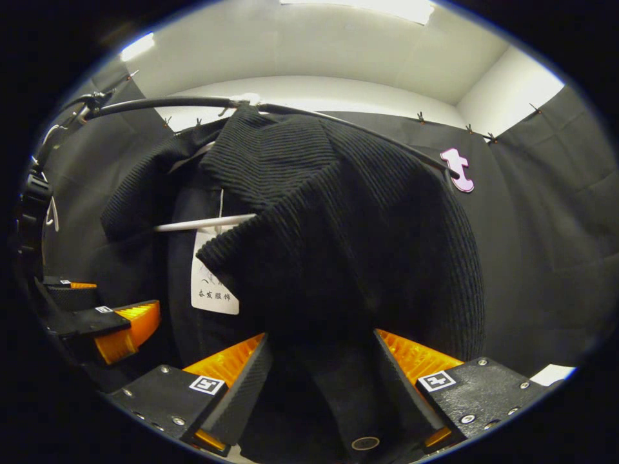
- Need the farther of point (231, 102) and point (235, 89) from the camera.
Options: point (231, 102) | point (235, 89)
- point (235, 89)
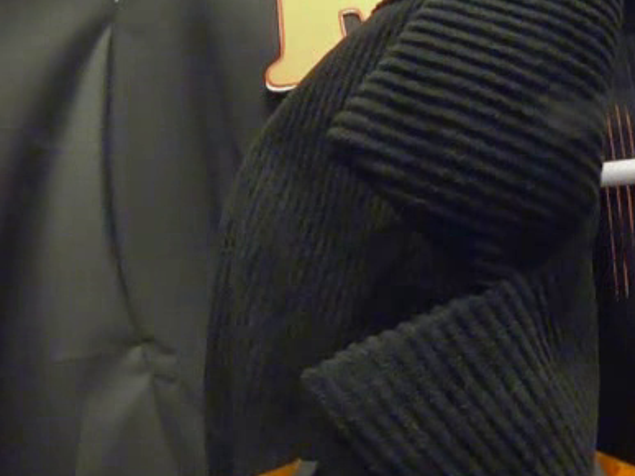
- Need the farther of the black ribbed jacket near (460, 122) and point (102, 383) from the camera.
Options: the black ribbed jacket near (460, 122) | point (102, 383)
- point (102, 383)
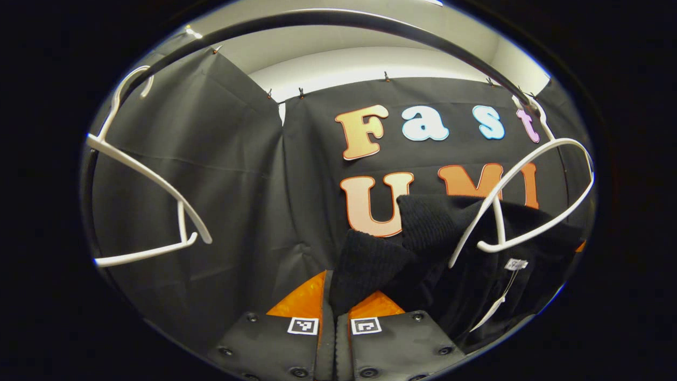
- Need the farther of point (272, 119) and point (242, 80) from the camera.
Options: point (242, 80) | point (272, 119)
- point (272, 119)
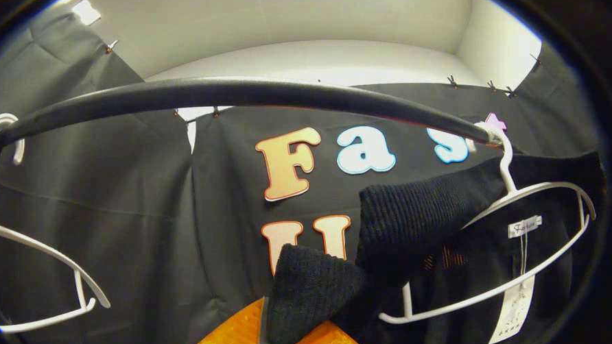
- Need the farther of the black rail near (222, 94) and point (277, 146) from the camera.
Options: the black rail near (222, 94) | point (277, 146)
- point (277, 146)
